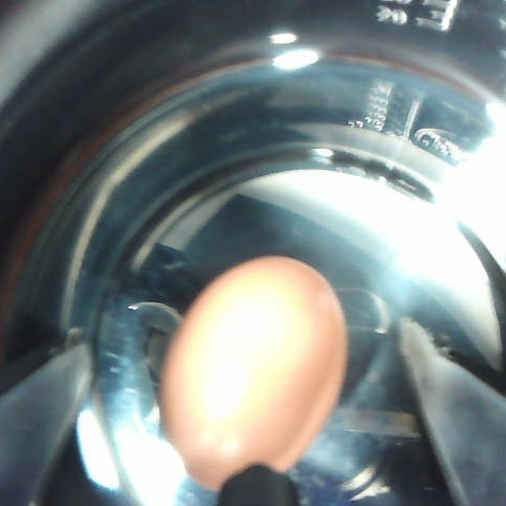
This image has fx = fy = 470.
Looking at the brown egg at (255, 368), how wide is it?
3.8 centimeters
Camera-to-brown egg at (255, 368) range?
9.5 centimeters
